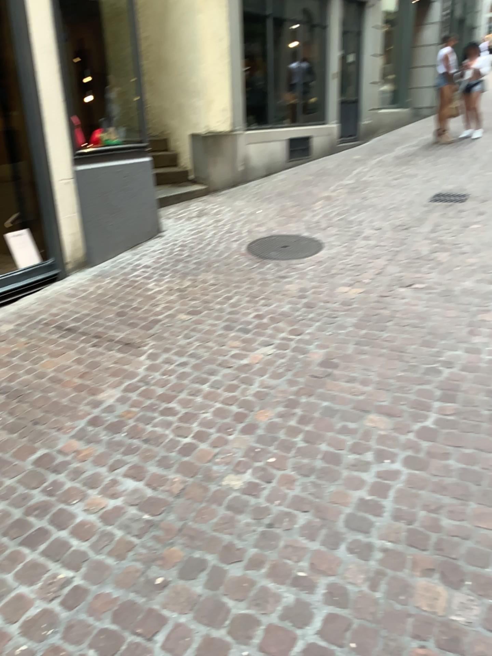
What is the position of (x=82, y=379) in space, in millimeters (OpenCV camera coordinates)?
(-927, 332, 3086)

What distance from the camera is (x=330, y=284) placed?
4156 millimetres

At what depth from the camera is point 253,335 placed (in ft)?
11.3

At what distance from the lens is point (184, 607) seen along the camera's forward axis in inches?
68.1

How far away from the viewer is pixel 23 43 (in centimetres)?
412

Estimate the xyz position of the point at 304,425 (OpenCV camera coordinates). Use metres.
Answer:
(0.28, 0.49, 2.57)

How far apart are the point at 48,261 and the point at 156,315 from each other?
138 cm

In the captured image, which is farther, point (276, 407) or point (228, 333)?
point (228, 333)

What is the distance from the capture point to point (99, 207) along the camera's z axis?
4.85 meters

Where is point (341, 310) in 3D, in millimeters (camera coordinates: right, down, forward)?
(657, -74, 3719)

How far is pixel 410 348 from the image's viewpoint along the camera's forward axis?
3.15m

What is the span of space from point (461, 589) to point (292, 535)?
57 cm

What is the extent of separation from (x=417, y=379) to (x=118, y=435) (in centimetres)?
155

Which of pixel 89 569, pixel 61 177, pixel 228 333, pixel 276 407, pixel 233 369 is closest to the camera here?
pixel 89 569

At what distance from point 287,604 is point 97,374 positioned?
183 centimetres

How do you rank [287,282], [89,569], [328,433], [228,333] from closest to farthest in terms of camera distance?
[89,569] < [328,433] < [228,333] < [287,282]

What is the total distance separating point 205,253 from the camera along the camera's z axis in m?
4.96

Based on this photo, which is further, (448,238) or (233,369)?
(448,238)

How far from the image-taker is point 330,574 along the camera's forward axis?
1.79 m

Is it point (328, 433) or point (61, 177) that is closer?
point (328, 433)

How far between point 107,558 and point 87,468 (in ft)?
1.74

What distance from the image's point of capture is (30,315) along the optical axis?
156 inches

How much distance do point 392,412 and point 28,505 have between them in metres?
1.66
